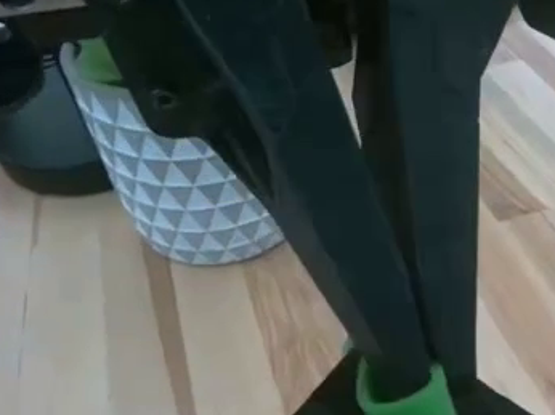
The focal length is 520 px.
(1) Should the white triangle-patterned plant pot at (172, 186) go left or right if it is to be horizontally centred in this photo?
Solution: right
(2) Does moving the gripper forward 10 cm result in the fingertips stopping short of the white triangle-patterned plant pot at (172, 186)? Answer yes or no.
Solution: yes
